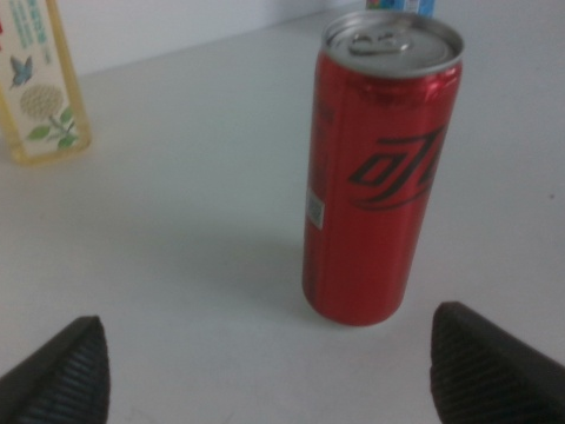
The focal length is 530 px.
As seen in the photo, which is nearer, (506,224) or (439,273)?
(439,273)

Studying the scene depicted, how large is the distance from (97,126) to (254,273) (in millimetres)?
217

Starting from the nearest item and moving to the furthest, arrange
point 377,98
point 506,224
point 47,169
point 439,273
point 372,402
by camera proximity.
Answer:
point 377,98 < point 372,402 < point 439,273 < point 506,224 < point 47,169

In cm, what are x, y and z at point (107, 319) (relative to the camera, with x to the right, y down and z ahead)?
(-9.6, 5.9, 29.1)

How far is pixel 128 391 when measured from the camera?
0.258m

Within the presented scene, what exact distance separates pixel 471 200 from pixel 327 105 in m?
0.195

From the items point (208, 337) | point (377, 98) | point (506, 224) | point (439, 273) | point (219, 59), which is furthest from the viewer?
point (219, 59)

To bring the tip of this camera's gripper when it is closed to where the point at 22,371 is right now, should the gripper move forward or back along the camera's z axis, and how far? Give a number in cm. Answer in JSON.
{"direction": "back", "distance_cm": 3.0}

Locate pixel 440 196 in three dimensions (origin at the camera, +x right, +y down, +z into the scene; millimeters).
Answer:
(109, -11, 373)

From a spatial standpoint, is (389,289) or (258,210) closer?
(389,289)

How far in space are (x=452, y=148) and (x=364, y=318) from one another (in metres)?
0.191

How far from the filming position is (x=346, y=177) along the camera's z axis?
0.739 ft

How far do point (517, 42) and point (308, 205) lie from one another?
413mm

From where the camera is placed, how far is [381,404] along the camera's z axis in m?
0.255

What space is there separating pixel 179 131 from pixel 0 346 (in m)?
0.222

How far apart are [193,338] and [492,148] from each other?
0.896 ft

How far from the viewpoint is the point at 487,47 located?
1.818 feet

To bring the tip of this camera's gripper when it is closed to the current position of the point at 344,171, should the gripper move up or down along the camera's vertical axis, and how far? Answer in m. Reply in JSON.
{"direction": "up", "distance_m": 0.046}

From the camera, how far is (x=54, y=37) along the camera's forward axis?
35.2cm

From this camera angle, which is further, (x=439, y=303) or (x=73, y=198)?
(x=73, y=198)

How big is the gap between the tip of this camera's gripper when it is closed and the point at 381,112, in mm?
112

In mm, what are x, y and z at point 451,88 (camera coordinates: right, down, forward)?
(63, -46, 203)

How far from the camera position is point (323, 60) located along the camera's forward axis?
20.7cm

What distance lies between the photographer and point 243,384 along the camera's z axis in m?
0.262

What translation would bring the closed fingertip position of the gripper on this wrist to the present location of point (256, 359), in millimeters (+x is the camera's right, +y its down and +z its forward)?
(-13, 47, 154)

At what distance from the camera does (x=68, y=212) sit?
36.0 centimetres

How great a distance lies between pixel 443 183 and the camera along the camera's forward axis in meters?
0.385
